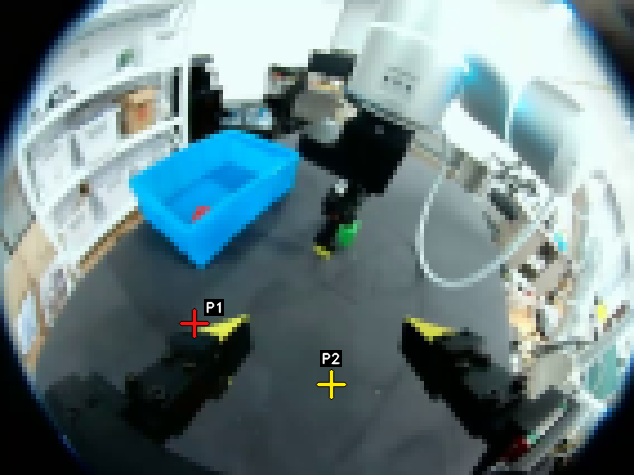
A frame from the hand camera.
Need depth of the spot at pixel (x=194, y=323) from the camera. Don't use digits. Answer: one hundred seventy-three millimetres
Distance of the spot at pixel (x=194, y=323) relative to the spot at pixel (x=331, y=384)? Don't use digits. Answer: one hundred fifty-two millimetres
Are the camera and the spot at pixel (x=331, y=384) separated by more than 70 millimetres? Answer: yes
